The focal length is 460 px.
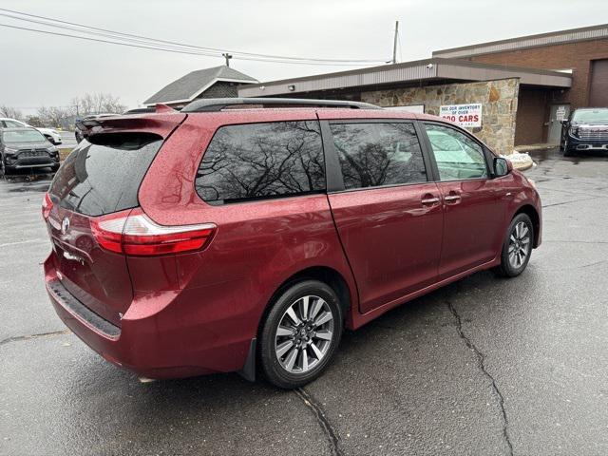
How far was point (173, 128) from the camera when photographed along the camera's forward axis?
2516 millimetres

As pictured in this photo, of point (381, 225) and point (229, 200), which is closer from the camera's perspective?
point (229, 200)

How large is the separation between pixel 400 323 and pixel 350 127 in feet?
5.66

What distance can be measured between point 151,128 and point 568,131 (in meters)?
20.1

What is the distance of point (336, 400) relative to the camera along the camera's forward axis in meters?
2.86

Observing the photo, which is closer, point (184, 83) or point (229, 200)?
point (229, 200)

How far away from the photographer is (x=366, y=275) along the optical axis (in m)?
3.23

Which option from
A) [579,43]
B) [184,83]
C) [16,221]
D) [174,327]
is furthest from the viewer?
[184,83]

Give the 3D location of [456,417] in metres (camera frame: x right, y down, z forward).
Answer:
(0.88, 1.10, 2.66)

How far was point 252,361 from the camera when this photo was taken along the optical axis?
8.94 feet

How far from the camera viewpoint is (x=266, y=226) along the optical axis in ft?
8.58

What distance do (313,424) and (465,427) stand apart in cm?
85

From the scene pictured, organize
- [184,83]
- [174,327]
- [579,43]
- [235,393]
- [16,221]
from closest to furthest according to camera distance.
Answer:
[174,327]
[235,393]
[16,221]
[579,43]
[184,83]

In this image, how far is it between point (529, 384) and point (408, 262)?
44.9 inches

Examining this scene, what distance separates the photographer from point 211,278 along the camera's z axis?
2.43 meters

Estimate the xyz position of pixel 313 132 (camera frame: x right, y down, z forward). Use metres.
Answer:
(0.06, -0.63, 3.05)

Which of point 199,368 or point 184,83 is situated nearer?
point 199,368

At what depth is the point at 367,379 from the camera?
3076 millimetres

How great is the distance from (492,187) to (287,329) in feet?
8.31

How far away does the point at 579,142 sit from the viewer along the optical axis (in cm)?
1839

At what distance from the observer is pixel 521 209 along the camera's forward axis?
4.79 m

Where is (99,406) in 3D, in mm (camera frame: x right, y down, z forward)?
(-1275, 1109, 2859)

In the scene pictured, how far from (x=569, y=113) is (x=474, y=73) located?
1174 centimetres
